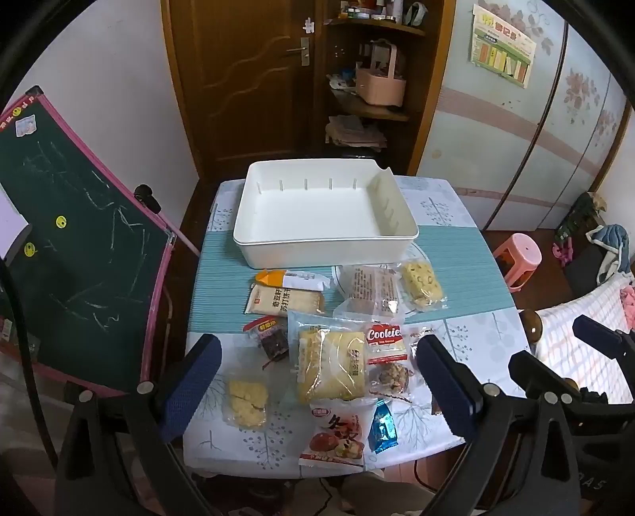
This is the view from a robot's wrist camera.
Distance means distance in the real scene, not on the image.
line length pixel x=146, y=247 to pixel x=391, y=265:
61 cm
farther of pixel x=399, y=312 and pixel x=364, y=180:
Pixel x=364, y=180
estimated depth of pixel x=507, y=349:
35 cm
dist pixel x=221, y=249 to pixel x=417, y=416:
46 cm
